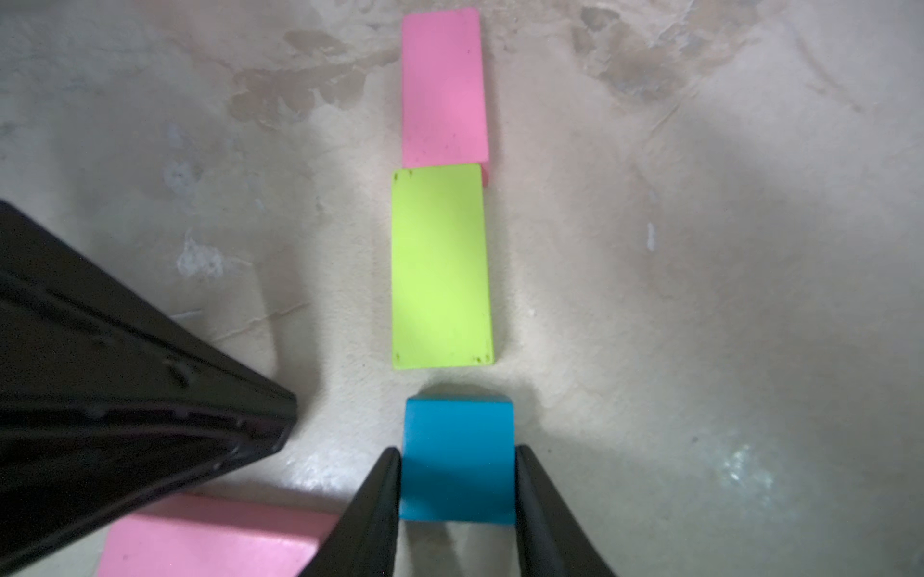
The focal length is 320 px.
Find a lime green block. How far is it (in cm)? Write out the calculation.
Pixel: (441, 299)
Edges: (431, 167), (443, 366)
Size in pixels = sqrt((443 - 431)**2 + (366 - 167)**2) = 199 px
Real size ~ 5.9 cm
Distance from the camera = focal length * real size / size in pixels = 320 * 5.9 / 199 = 9.5 cm
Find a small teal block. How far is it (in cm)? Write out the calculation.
Pixel: (457, 463)
Edges: (402, 460), (514, 460)
Size in pixels = 514 - 402 = 112 px
Real size ~ 3.0 cm
Distance from the camera = focal length * real size / size in pixels = 320 * 3.0 / 112 = 8.6 cm
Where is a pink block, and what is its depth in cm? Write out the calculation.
Pixel: (441, 37)
Edges: (403, 95), (484, 94)
Size in pixels = sqrt((484 - 403)**2 + (95 - 94)**2) = 81 px
Real size ~ 2.8 cm
Distance from the camera = focal length * real size / size in pixels = 320 * 2.8 / 81 = 11.1 cm
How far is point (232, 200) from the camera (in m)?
0.126
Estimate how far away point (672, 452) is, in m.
0.098
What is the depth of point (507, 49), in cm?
13.3
